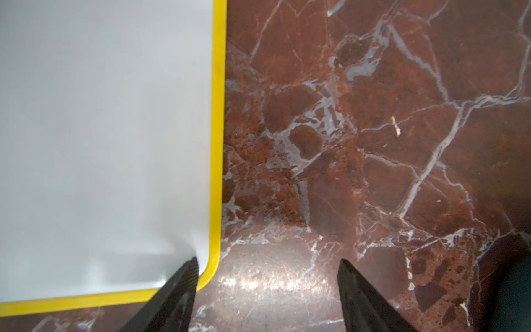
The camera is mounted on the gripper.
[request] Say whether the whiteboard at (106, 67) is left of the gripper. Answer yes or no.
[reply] Yes
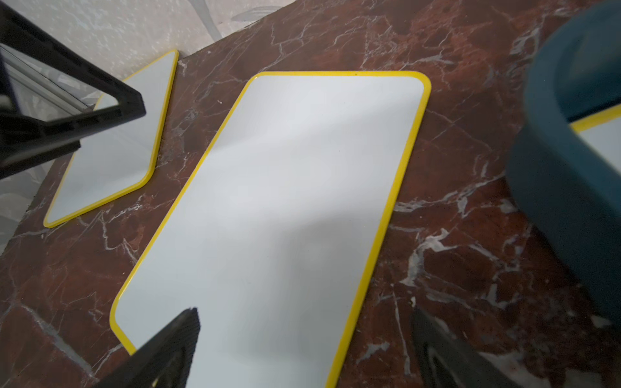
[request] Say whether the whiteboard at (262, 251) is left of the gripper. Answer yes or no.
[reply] Yes
